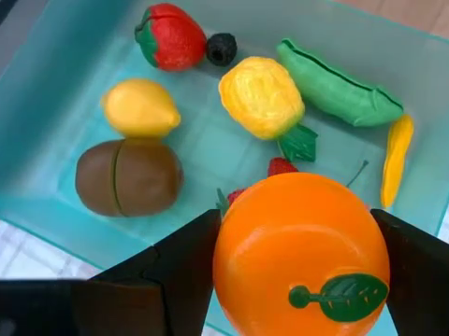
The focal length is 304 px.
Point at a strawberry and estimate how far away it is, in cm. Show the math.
Pixel: (170, 37)
Opposite edges: (148, 61), (191, 18)
Size in pixels = √((191 − 148)² + (61 − 18)²) = 61 px
True size ≈ 4.3 cm
Depth = focal length × true size ÷ size in pixels = 304 × 4.3 ÷ 61 = 21.4 cm
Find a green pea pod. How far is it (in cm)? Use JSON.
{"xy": [340, 83], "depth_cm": 20.0}
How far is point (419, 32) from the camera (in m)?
0.242
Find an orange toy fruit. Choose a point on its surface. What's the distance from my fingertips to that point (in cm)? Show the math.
Where the fingertips would meet: at (297, 224), depth ≈ 11.0 cm
Orange toy fruit: at (299, 254), depth ≈ 6.9 cm
Ahead = object depth − fingertip depth = 6.9 − 11.0 = -4.1 cm
Right of the fingertips ≈ -0.3 cm
Down from the fingertips ≈ 0.0 cm
Total distance = √(ahead² + right² + down²) = √((-4.1)² + (-0.3)² + 0.0²) = 4.1 cm
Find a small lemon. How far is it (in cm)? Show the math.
Pixel: (140, 107)
Opposite edges: (104, 107), (175, 107)
Size in pixels = 175 − 104 = 71 px
True size ≈ 4.3 cm
Depth = focal length × true size ÷ size in pixels = 304 × 4.3 ÷ 71 = 18.4 cm
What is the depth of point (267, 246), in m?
0.071
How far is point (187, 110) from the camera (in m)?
0.232
